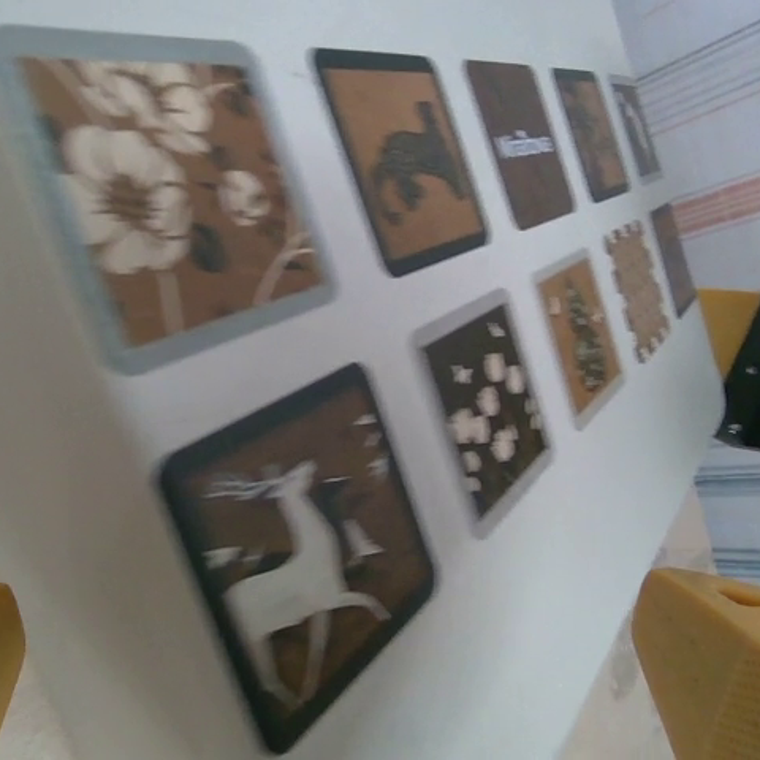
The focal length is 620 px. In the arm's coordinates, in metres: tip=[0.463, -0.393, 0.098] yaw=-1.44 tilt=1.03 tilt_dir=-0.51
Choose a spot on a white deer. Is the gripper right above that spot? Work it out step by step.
White deer: at (298, 554)
Spot straight below the gripper: (320, 601)
Error right in the image ≈ -0.014 m
Error up in the image ≈ 0.006 m
Image right, in the arm's axes = (cos(yaw), sin(yaw)) = (cos(-1.44), sin(-1.44)) = (0.130, -0.991)
Image up, in the arm's axes = (-sin(yaw), cos(yaw)) = (0.991, 0.130)
Move = error right × image right + error up × image up = -0.014 × (0.130, -0.991) + 0.006 × (0.991, 0.130) = (0.004, 0.015) m
New position = tip + move = (0.463, -0.393) + (0.004, 0.015) = (0.467, -0.378) m
Length of the move = √(0.004² + 0.015²) = 0.016 m
Lined up (within 0.02 m)? 0.016 < 0.02, so yes
